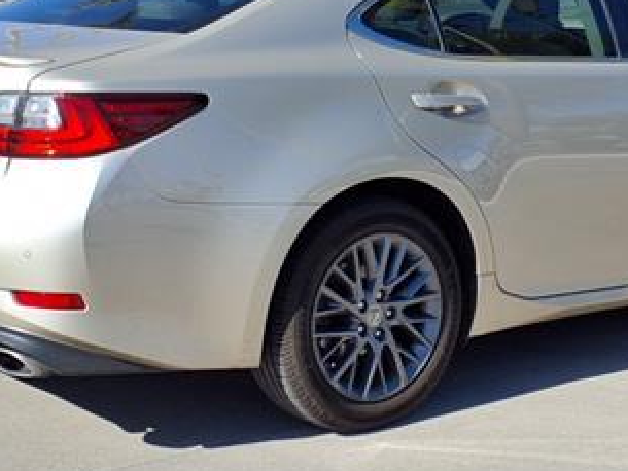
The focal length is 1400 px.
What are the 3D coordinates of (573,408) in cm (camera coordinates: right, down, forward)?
(92, 62, 495)

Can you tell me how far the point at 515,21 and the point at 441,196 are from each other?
77 centimetres

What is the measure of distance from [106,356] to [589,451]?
157 cm

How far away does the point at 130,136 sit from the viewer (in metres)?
4.07

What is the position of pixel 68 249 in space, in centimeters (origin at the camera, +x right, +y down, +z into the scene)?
(-69, 4, 403)

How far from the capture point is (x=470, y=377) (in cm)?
535

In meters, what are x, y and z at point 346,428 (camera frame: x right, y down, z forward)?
(0.11, 0.64, 4.66)

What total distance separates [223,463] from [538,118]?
159 centimetres

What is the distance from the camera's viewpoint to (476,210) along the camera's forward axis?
15.5ft

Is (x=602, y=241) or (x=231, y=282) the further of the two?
(x=602, y=241)

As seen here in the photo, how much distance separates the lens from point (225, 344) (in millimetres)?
4309

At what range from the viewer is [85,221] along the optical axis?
158 inches

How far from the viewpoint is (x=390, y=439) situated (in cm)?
467

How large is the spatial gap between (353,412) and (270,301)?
53cm

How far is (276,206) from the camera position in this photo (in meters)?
4.25

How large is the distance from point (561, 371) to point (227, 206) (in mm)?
1835

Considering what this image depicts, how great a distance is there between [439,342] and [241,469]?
33.2 inches

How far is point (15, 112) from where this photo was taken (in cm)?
409

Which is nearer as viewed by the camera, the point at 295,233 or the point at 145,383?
the point at 295,233

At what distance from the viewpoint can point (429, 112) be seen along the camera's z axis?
459 centimetres
